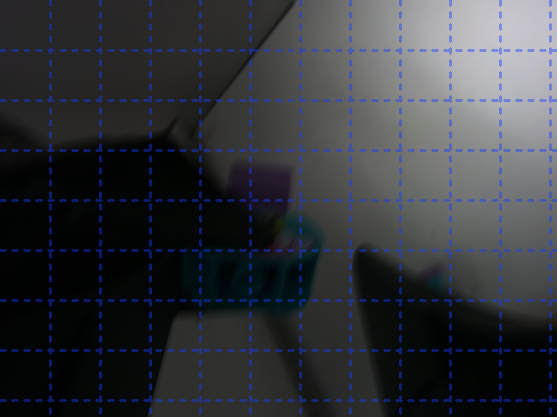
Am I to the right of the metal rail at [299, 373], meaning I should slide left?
nope

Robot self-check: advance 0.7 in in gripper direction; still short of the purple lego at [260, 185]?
yep

